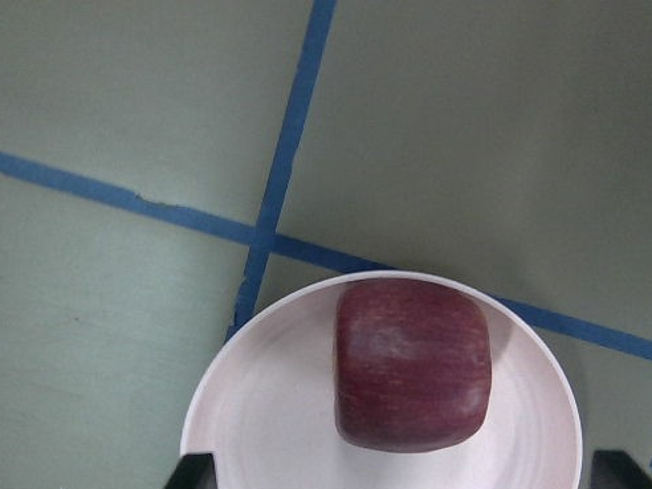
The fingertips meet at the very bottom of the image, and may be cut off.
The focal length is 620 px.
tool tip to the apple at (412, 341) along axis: 8 cm
